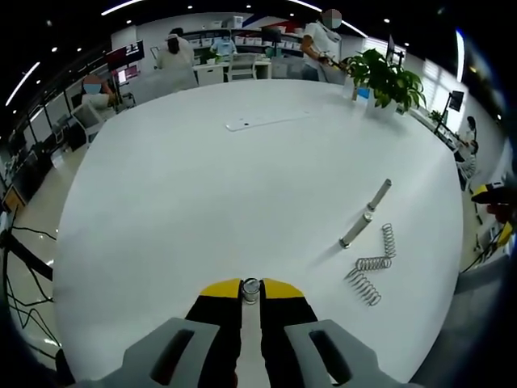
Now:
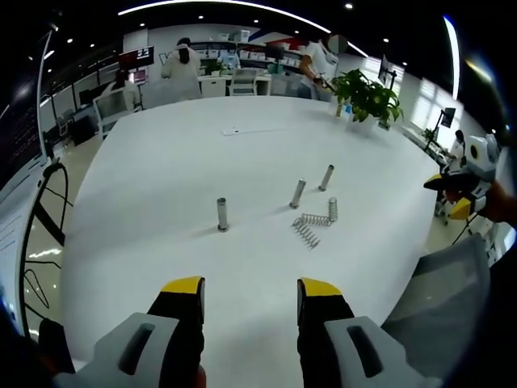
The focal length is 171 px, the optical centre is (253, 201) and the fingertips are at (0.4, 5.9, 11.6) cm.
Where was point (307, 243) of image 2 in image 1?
[364, 300]
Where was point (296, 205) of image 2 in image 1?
[348, 243]
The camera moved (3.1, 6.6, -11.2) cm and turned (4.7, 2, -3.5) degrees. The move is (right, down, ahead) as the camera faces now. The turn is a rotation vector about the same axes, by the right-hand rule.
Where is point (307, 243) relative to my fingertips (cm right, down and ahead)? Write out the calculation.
In image 1: (364, 300)
Lens distortion: too large to triangulate
Depth by eye ≈ 24.3 cm
Right of the camera ≈ 8.1 cm
Down from the camera ≈ 6.3 cm
From the fingertips = (right, down, depth) - fingertips = (8.1, 6.3, 24.3) - (0.4, 5.9, 11.6) = (7.7, 0.4, 12.7) cm
Between the fingers? no
